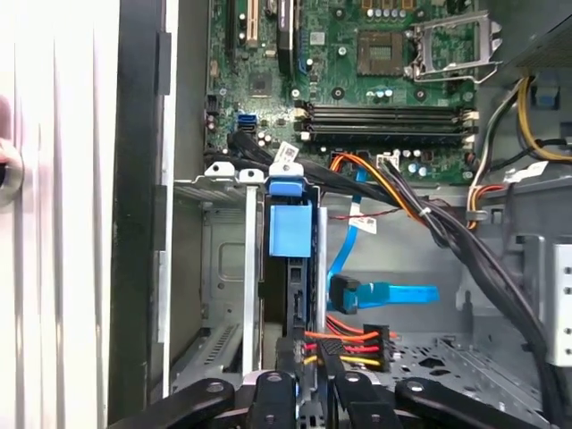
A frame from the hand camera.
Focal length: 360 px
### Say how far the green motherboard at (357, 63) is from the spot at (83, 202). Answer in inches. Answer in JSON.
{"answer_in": 11.7}

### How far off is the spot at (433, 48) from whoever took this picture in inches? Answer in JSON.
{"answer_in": 12.8}

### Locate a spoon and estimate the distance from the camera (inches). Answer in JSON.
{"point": null, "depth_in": null}

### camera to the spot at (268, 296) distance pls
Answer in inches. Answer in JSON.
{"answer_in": 7.4}

